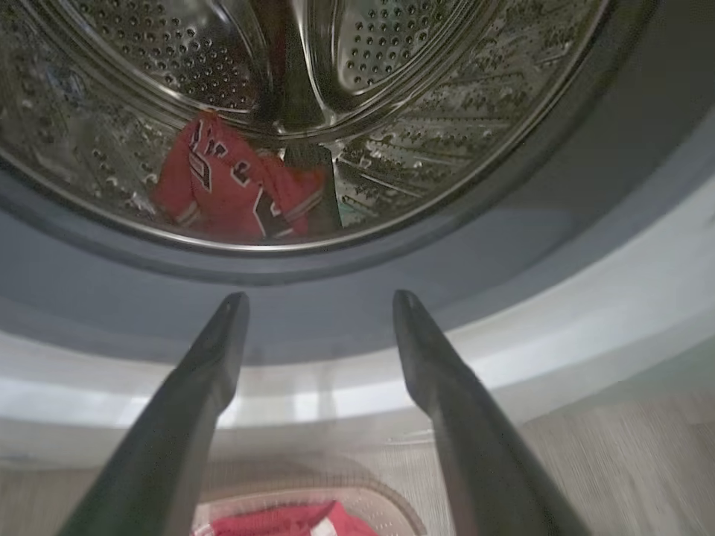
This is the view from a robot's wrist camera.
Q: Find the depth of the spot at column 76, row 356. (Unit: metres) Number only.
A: 0.205
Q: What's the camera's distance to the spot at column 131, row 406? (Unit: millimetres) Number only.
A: 256
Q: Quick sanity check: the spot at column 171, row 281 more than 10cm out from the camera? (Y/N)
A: Y
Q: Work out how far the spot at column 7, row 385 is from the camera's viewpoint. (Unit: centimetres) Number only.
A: 21.6
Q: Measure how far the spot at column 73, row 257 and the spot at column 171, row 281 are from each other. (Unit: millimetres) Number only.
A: 61
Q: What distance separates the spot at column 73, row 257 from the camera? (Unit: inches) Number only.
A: 8.5
